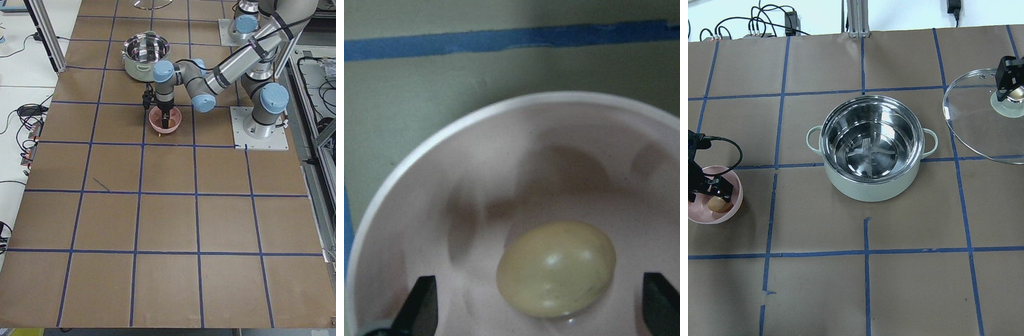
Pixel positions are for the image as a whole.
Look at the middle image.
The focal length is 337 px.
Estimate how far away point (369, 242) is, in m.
0.12
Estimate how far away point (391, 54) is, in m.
0.17
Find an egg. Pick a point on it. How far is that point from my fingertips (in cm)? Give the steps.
Where the fingertips would meet: pixel (537, 283), depth ≈ 16.0 cm
Egg: pixel (556, 270), depth ≈ 15.0 cm
Forward = object depth - fingertip depth = 15.0 - 16.0 = -1.0 cm
Right of the fingertips ≈ 0.8 cm
Down from the fingertips ≈ -1.0 cm
Straight-line distance = √(forward² + right² + down²) = √((-1.0)² + 0.8² + (-1.0)²) = 1.6 cm
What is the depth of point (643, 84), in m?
0.17
